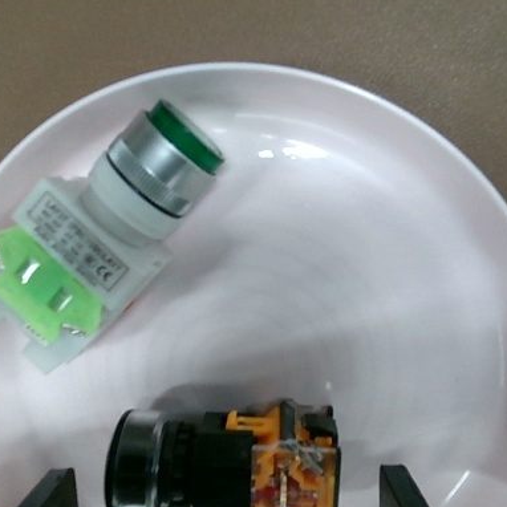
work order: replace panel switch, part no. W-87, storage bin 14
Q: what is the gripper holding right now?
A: nothing, it's empty
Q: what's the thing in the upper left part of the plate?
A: a push button switch
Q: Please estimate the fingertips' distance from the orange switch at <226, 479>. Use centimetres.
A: approx 1.8cm
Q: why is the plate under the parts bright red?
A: the plate isn't red, it's white.
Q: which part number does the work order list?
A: W-87
